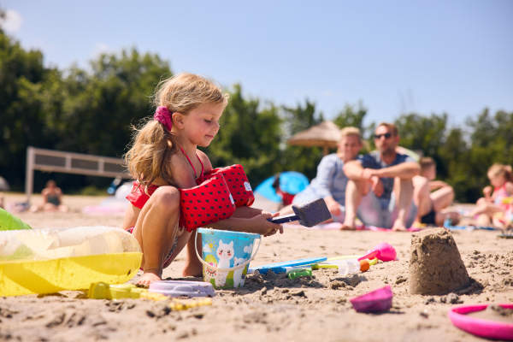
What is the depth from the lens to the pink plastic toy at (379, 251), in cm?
337.2
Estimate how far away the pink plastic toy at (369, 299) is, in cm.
189.6
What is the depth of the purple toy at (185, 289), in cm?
220.5
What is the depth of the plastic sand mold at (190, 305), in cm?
198.0
